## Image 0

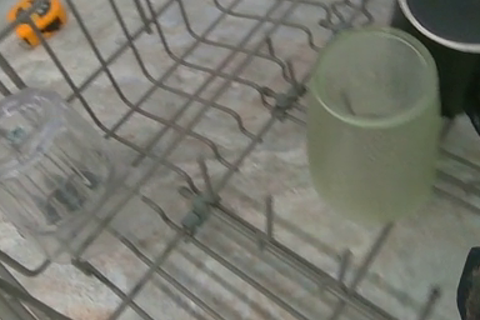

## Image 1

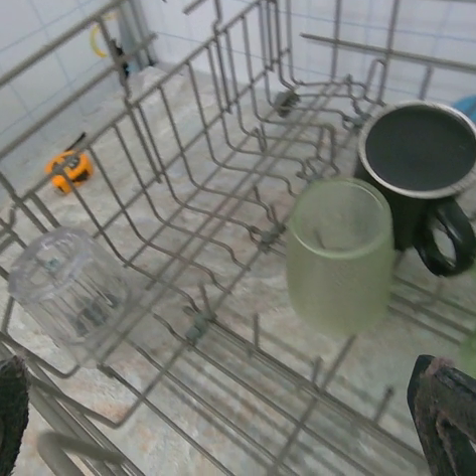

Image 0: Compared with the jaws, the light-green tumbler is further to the right in the image.
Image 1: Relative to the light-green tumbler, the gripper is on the left.
